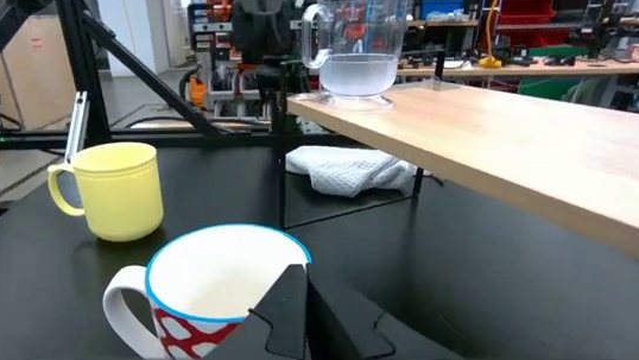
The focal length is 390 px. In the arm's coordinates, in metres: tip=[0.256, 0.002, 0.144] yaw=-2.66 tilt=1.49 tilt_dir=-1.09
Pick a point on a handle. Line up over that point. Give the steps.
Handle: at (127, 280)
Where the gripper would land: below the picture
Offset right in the picture ≈ -0.088 m
Offset up in the picture ≈ 0.083 m
Picture right, in the arm's axes = (cos(yaw), sin(yaw)) = (cos(-2.66), sin(-2.66)) = (-0.886, -0.463)
Picture up, in the arm's axes = (-sin(yaw), cos(yaw)) = (0.463, -0.886)
Move = offset right × picture right + offset up × picture up = -0.088 × (-0.886, -0.463) + 0.083 × (0.463, -0.886) = (0.116, -0.033) m
Goal = tip + move = (0.256, 0.002) + (0.116, -0.033) = (0.372, -0.031) m
Distance to move = √(0.116² + (-0.033)²) = 0.121 m
Lined up to begin with (within 0.02 m)? 0.121 ≥ 0.02, so no
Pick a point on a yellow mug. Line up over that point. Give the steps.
Yellow mug: at (116, 188)
Where the gripper would land: below the picture
Offset right in the picture ≈ -0.164 m
Offset up in the picture ≈ 0.271 m
Picture right, in the arm's axes = (cos(yaw), sin(yaw)) = (cos(-2.66), sin(-2.66)) = (-0.886, -0.463)
Picture up, in the arm's axes = (-sin(yaw), cos(yaw)) = (0.463, -0.886)
Move = offset right × picture right + offset up × picture up = -0.164 × (-0.886, -0.463) + 0.271 × (0.463, -0.886) = (0.271, -0.164) m
Goal = tip + move = (0.256, 0.002) + (0.271, -0.164) = (0.527, -0.162) m
Distance to move = √(0.271² + (-0.164)²) = 0.317 m
Lined up to begin with (within 0.02 m)? 0.317 ≥ 0.02, so no
